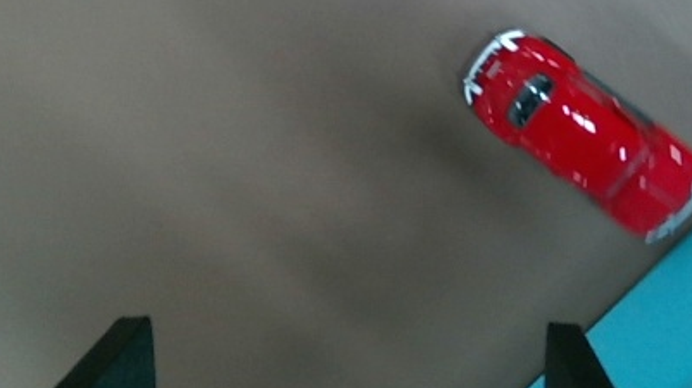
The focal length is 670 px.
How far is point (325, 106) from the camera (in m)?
0.312
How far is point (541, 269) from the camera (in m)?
0.321
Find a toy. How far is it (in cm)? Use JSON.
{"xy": [589, 138], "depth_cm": 26.8}
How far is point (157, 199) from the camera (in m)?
0.328
